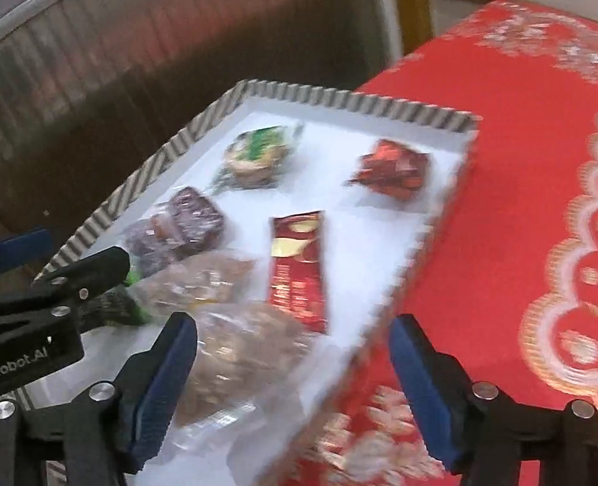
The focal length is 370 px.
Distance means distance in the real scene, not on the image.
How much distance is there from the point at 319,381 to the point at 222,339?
0.174 feet

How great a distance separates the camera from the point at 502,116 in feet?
0.87

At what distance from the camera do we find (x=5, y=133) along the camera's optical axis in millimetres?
290

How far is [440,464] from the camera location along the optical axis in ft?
0.45

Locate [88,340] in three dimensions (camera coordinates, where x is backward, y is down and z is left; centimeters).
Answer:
(-22.1, 7.1, 14.8)

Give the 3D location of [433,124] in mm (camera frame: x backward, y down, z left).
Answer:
(-236, -83, -96)

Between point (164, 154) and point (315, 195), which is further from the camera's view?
point (164, 154)

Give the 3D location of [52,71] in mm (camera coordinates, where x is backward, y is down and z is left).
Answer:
(-299, -185, 269)

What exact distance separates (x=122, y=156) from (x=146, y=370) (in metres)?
0.40

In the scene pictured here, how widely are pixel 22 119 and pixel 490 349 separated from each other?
0.47 metres

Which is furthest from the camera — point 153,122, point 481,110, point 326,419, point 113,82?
point 153,122

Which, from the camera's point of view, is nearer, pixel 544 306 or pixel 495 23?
pixel 544 306

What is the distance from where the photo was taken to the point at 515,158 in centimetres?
23.4

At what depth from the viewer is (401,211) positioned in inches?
8.94

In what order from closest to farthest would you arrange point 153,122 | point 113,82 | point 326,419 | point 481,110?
1. point 326,419
2. point 481,110
3. point 113,82
4. point 153,122

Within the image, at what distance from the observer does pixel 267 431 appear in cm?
16.4

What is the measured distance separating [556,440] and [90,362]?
0.832ft

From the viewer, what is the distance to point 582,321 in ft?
0.50

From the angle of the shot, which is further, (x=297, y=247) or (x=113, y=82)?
(x=113, y=82)

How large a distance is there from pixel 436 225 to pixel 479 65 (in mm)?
256

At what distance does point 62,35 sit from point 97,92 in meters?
0.08

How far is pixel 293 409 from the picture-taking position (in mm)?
168

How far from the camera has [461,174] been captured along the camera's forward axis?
0.20m
